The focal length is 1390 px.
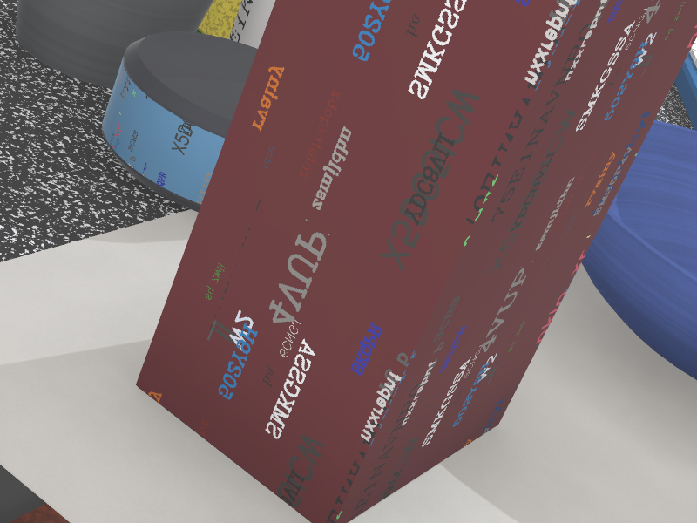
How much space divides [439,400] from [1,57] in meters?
0.252

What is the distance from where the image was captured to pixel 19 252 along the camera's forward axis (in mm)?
404

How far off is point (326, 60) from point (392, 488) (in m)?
0.116

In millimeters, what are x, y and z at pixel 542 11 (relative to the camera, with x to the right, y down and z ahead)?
(39, -51, 282)

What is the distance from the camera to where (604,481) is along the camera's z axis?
410 mm

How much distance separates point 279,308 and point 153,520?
58 millimetres

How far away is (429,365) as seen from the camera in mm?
330

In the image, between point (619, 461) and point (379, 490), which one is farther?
point (619, 461)

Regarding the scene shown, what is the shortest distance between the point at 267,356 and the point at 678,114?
0.519 m

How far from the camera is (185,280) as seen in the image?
347 millimetres

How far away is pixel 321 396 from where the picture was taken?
1.086ft

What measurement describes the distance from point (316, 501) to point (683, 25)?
0.148 meters

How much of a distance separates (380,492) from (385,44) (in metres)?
0.118

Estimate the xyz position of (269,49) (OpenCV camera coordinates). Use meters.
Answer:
(-0.018, -0.049, 0.320)

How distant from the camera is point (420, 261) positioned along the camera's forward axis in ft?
1.013

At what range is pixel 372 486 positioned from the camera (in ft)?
1.134

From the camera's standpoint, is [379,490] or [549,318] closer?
[379,490]

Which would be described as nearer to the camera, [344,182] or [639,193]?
[344,182]

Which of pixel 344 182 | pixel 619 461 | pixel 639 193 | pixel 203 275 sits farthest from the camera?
pixel 639 193

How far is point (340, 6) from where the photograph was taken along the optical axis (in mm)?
307

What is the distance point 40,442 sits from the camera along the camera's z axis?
330 millimetres

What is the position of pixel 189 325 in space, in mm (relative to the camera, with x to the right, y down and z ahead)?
(-40, 16, 349)

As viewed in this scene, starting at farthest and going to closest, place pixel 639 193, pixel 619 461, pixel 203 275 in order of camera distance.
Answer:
pixel 639 193 → pixel 619 461 → pixel 203 275
